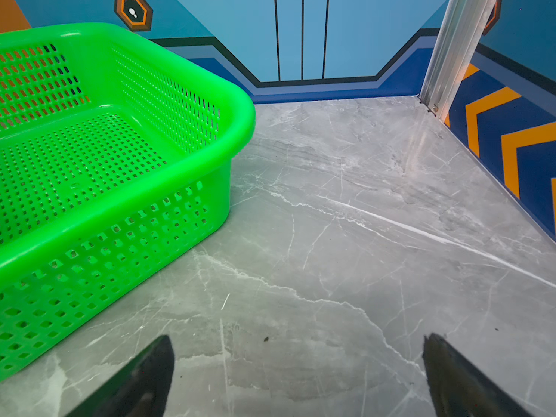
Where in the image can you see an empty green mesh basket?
(243, 115)

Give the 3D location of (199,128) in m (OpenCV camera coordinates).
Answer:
(-0.073, -0.070, 0.243)

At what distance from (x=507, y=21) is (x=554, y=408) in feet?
1.26

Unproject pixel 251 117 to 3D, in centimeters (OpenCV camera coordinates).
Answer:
(-1.7, -5.8, 17.1)

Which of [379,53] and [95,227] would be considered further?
[379,53]

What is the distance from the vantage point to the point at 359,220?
23.1 cm

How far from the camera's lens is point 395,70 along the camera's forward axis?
401 mm

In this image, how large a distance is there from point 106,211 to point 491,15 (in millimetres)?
475

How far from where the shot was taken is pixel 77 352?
17.7cm

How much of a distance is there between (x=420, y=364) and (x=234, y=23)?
418mm

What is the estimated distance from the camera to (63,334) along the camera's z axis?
0.18m

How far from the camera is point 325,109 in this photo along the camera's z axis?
371mm

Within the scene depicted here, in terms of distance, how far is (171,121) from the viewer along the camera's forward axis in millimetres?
285

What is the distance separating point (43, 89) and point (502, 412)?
1.613 feet

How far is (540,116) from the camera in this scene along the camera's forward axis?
0.26 metres

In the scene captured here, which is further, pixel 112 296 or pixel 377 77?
pixel 377 77

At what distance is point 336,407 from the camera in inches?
5.70
